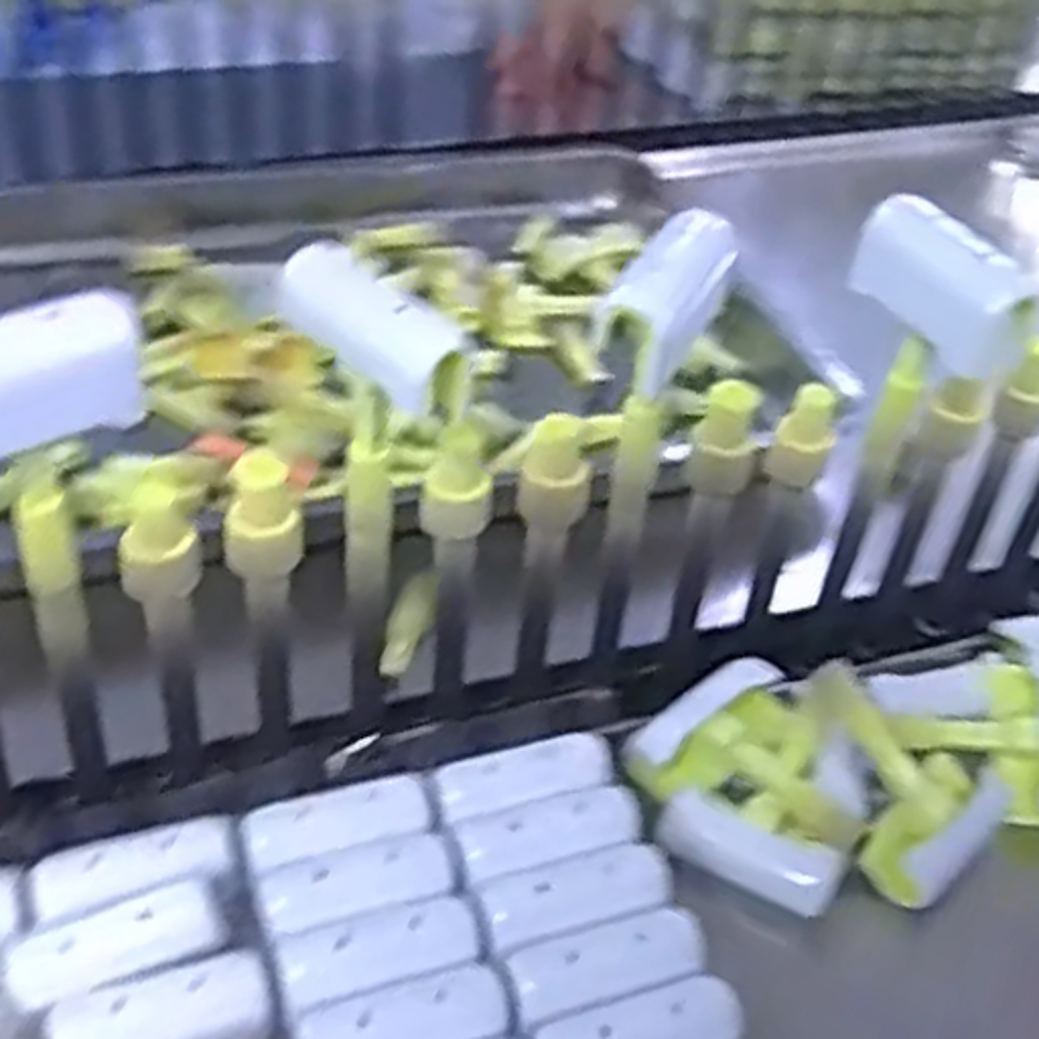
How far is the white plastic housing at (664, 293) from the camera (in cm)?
51.0
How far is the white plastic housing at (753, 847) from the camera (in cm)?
60.4
